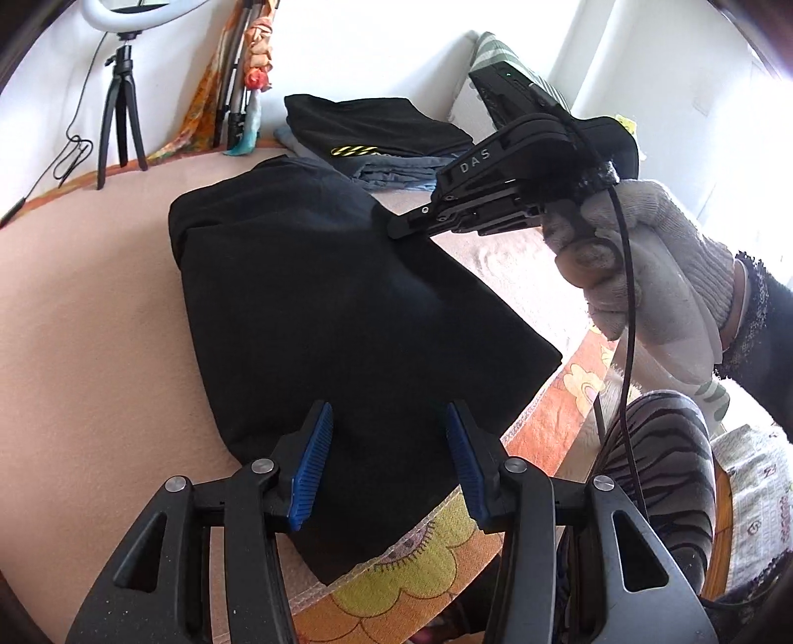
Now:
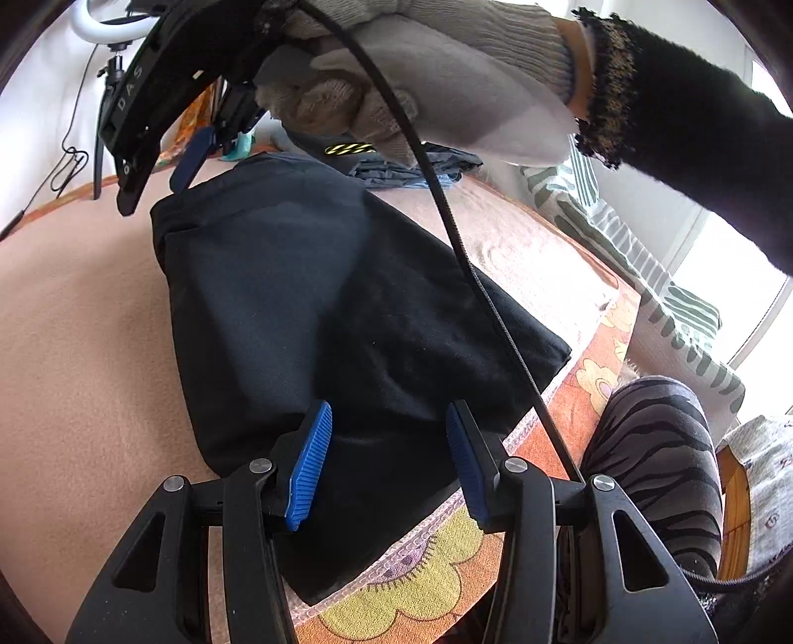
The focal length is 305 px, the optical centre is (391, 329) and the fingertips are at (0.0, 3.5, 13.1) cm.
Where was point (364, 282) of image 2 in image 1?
[370, 284]
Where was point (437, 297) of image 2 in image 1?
[437, 300]
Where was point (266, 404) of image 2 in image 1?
[279, 400]
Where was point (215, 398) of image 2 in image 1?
[235, 394]
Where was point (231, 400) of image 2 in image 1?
[248, 393]
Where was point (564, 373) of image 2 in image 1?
[553, 377]
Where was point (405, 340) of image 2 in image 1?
[406, 341]
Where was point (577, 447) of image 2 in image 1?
[561, 445]
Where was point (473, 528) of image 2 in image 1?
[468, 517]
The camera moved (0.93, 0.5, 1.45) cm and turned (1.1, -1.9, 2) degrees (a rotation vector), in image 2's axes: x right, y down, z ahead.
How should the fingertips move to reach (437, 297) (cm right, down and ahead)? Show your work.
In image 1: (437, 300)
Lens distortion: small
Corrected for the turn = (437, 300) rotated by (-1.1, 1.9, -2) degrees = (446, 304)
Parallax in x = 446 − 437 = 9 px, too small to triangulate
Depth ≈ 17.4 cm
Right of the camera = (x − centre x) × depth / focal length = (437 − 391) × 17.4 / 305 = 2.6 cm
Down from the camera = (y − centre y) × depth / focal length = (297 − 329) × 17.4 / 305 = -1.8 cm
From the fingertips = (right, down, depth) − fingertips = (2.6, -1.8, 17.4) − (0.0, 3.5, 13.1) = (2.6, -5.3, 4.3) cm
Is that point where the fingertips would close? no
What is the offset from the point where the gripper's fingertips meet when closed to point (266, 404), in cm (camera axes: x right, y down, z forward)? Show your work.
In image 1: (279, 400)
Lens distortion: too large to triangulate
Depth ≈ 11.5 cm
Right of the camera ≈ -5.1 cm
Down from the camera ≈ 3.1 cm
From the fingertips = (right, down, depth) − fingertips = (-5.1, 3.1, 11.5) − (0.0, 3.5, 13.1) = (-5.1, -0.4, -1.6) cm
Is that point where the fingertips would close? no
